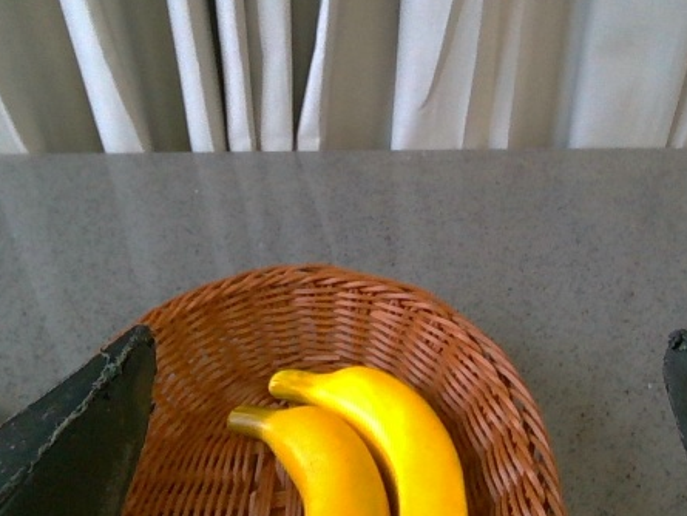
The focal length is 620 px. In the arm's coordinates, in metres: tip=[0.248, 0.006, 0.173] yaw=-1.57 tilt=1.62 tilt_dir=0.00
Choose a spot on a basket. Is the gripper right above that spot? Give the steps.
Basket: pixel (213, 502)
Going straight down, the gripper lands: below the picture
Gap right in the picture ≈ -0.091 m
Gap up in the picture ≈ 0.133 m
Picture right, in the arm's axes = (cos(yaw), sin(yaw)) = (cos(-1.57), sin(-1.57)) = (0.001, -1.000)
Picture up, in the arm's axes = (-sin(yaw), cos(yaw)) = (1.000, 0.001)
Move = gap right × picture right + gap up × picture up = -0.091 × (0.001, -1.000) + 0.133 × (1.000, 0.001) = (0.133, 0.091) m
Target = tip + move = (0.248, 0.006) + (0.133, 0.091) = (0.381, 0.097) m
Distance to move = √(0.133² + 0.091²) = 0.161 m
Lined up (within 0.02 m)? 0.161 ≥ 0.02, so no
